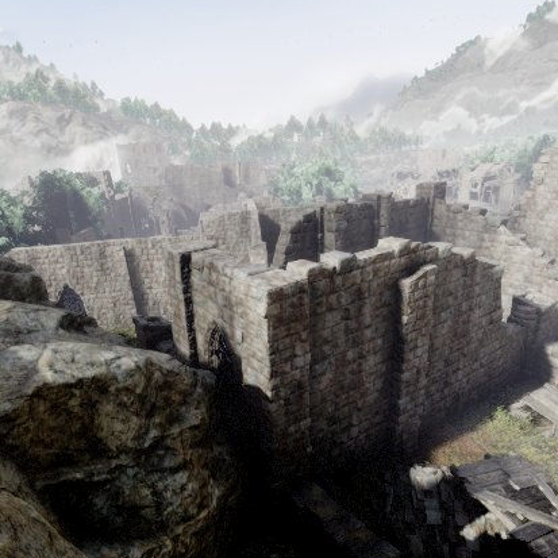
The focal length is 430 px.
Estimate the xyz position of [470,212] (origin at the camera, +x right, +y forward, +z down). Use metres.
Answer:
(11.19, 26.55, -3.71)

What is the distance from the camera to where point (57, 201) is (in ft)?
171

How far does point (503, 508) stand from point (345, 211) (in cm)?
1545

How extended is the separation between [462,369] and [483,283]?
3.42 m

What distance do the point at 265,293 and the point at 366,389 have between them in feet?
18.7

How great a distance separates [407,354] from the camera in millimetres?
13675

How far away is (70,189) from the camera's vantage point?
174ft

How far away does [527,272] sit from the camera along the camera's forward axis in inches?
966

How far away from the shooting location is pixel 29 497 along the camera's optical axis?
5791mm

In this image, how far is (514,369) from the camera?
19.7m

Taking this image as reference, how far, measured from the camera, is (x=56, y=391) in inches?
268

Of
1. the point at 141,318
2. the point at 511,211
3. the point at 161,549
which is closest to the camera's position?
the point at 161,549

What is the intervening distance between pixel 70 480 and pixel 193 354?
802 centimetres

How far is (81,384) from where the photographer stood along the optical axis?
7.16 m

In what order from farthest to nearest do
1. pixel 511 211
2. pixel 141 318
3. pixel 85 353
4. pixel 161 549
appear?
pixel 511 211 → pixel 141 318 → pixel 85 353 → pixel 161 549

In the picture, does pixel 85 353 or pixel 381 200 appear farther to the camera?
pixel 381 200

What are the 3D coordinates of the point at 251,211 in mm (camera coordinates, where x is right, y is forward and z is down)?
(-2489, 39320, -5793)

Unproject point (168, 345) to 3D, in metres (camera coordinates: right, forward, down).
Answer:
(-4.60, 17.47, 2.79)

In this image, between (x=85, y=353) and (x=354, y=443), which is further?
(x=354, y=443)

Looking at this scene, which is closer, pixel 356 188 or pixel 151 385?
pixel 151 385

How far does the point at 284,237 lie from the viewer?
74.3 ft

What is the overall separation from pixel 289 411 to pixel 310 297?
3.05 metres

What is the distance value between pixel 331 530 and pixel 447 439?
24.4 feet
